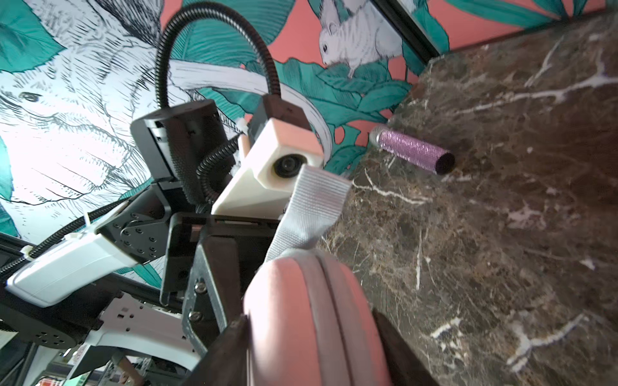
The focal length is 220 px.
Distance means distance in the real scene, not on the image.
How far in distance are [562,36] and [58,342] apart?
2.602 feet

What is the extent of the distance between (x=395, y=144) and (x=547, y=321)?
322 mm

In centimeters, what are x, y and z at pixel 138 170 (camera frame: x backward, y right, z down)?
(-55.9, -43.2, -6.7)

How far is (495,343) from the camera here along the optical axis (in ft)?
0.691

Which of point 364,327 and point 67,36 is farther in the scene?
point 67,36

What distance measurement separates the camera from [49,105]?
479mm

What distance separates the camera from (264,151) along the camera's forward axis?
114mm

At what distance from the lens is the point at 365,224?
18.10 inches

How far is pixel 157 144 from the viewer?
17.5 cm

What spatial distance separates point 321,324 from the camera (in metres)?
0.069

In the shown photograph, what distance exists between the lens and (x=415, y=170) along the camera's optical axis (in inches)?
16.16

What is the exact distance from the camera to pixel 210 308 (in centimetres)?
13.5

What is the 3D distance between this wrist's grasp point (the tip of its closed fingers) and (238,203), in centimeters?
8.6

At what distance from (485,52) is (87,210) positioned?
3.198 ft

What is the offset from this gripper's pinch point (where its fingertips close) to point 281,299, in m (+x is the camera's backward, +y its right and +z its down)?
(0.024, -0.009, -0.019)

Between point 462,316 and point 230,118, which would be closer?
point 462,316

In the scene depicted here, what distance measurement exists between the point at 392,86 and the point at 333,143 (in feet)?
0.705

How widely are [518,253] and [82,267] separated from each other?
1.564 ft

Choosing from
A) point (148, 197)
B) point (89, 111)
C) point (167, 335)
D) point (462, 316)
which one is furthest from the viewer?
point (89, 111)

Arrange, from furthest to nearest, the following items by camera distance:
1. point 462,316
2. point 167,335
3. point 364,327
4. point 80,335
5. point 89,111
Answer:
point 89,111, point 167,335, point 80,335, point 462,316, point 364,327

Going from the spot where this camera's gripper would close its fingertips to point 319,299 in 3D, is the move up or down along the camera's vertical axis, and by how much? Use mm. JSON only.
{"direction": "up", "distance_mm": 19}

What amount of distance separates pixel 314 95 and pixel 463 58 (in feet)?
1.064

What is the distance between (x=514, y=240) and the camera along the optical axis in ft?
0.771

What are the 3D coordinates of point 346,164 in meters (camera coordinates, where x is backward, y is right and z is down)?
(-0.655, 0.122, -0.096)

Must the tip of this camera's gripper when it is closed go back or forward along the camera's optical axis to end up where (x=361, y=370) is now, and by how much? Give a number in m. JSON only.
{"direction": "back", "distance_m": 0.032}

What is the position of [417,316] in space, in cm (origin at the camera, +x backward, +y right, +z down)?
(-28.3, 14.6, 14.4)

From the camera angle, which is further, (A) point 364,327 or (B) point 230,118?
(B) point 230,118
